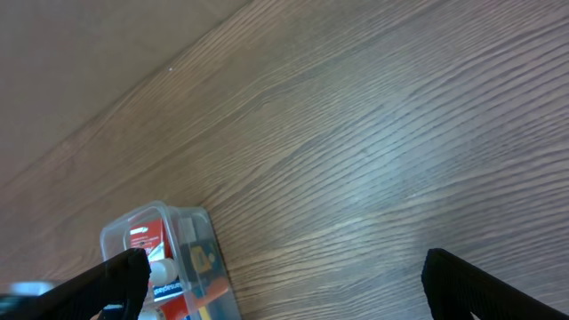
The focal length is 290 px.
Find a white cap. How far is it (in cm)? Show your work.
Pixel: (163, 267)
Edges: (160, 259), (165, 285)
Size in the image = sqrt((165 - 160)**2 + (285 - 259)**2) = 26 px
Real size ~ 3.4 cm
Distance = focal length * real size / size in the image = 290 * 3.4 / 26 = 37.9 cm
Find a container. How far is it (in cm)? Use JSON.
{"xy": [202, 281], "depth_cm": 38.8}
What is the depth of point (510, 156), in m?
0.313
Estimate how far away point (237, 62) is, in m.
0.470
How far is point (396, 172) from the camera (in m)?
0.359
